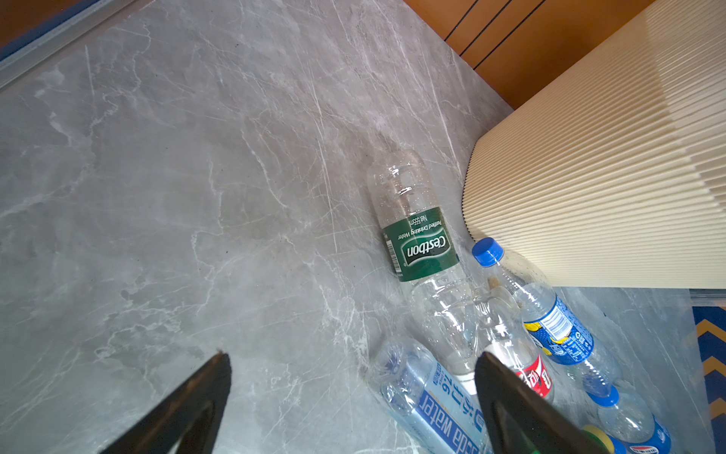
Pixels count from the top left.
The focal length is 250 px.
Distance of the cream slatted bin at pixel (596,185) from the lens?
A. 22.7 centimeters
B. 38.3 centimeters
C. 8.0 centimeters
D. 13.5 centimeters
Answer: A.
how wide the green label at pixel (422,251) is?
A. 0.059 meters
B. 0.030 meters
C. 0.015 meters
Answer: A.
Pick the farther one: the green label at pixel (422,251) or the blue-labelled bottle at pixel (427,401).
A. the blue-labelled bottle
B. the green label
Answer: B.
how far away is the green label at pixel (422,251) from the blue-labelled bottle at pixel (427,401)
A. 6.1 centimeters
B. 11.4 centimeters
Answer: B.
